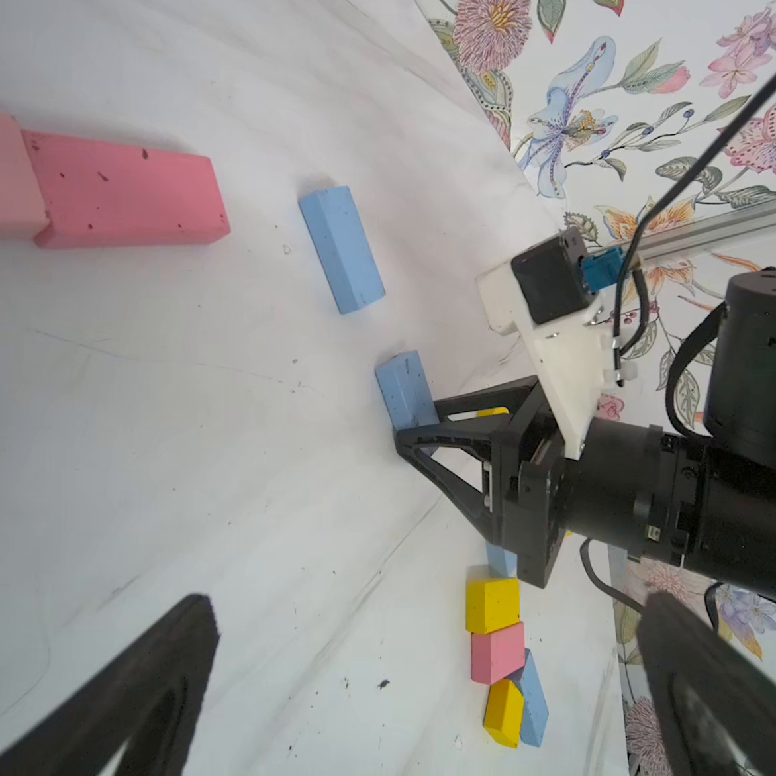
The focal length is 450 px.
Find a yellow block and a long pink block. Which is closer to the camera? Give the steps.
Yellow block: pixel (504, 716), depth: about 30.6 cm
Long pink block: pixel (124, 194), depth: about 14.6 cm
Compare the depths: 14.6 < 30.6
Closer: long pink block
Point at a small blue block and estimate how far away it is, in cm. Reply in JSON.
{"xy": [526, 678], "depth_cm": 34.1}
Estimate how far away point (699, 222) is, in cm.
74.8
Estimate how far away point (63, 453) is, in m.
0.135
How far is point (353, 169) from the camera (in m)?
0.276
